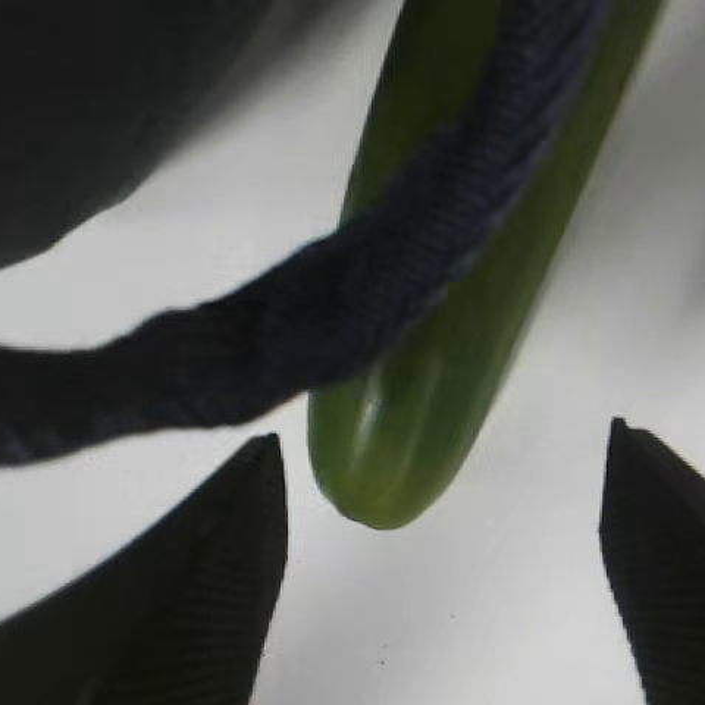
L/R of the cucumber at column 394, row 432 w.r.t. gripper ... left
